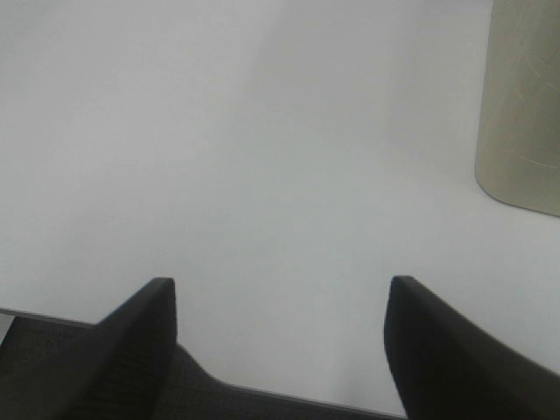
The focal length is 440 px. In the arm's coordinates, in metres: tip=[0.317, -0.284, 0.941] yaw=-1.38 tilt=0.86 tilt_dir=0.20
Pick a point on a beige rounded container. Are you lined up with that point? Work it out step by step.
Beige rounded container: at (524, 105)
Where the gripper would land, going straight down: (278, 385)
Offset right in the image ≈ 0.170 m
Offset up in the image ≈ 0.168 m
Image right, in the arm's axes = (cos(yaw), sin(yaw)) = (cos(-1.38), sin(-1.38)) = (0.190, -0.982)
Image up, in the arm's axes = (-sin(yaw), cos(yaw)) = (0.982, 0.190)
Move = offset right · image right + offset up · image up = 0.170 · (0.190, -0.982) + 0.168 · (0.982, 0.190) = (0.197, -0.135) m
New position = tip + move = (0.317, -0.284) + (0.197, -0.135) = (0.514, -0.419) m
Length of the move = √(0.197² + (-0.135)²) = 0.239 m
Lined up (within 0.02 m)? 0.239 ≥ 0.02, so no
